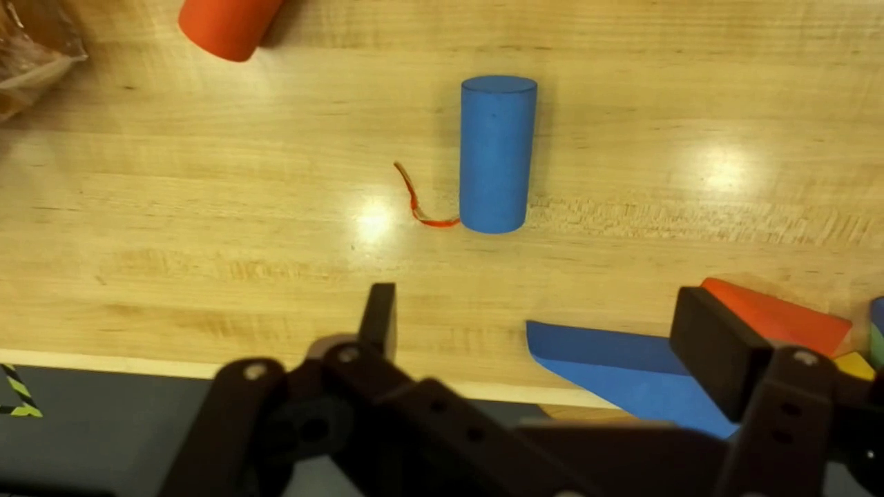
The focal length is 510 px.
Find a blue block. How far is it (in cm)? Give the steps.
Position in the image: (498, 97)
Opposite edges: (460, 154), (531, 155)
Size in the image = √((531 − 460)² + (155 − 154)²) = 71 px
True size ≈ 3.7 cm
Distance = focal length × true size ÷ size in the image = 510 × 3.7 ÷ 71 = 26.6 cm
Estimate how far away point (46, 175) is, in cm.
34.0
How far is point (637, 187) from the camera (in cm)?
30.2
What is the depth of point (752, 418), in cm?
8.8
